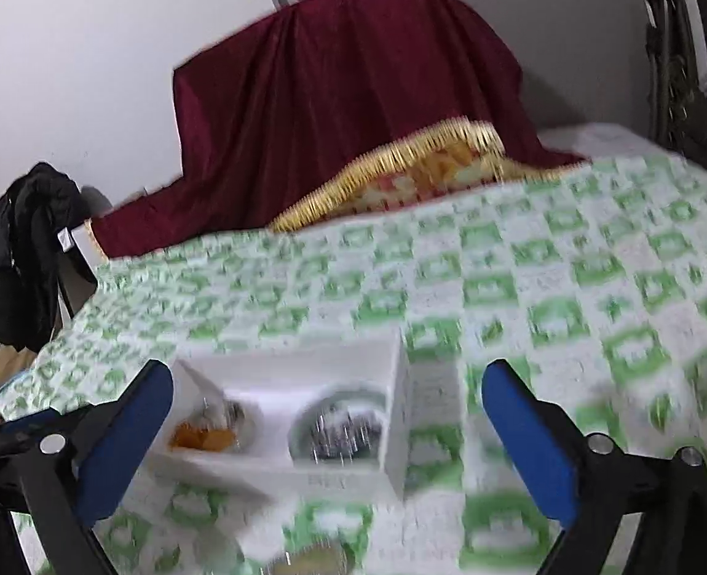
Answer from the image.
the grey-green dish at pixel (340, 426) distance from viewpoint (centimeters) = 23.0
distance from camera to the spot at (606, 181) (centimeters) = 36.3
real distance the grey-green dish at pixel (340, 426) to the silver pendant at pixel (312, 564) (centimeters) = 9.3
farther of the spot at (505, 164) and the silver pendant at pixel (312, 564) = spot at (505, 164)
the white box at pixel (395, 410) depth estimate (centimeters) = 19.0
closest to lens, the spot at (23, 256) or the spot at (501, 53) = spot at (501, 53)
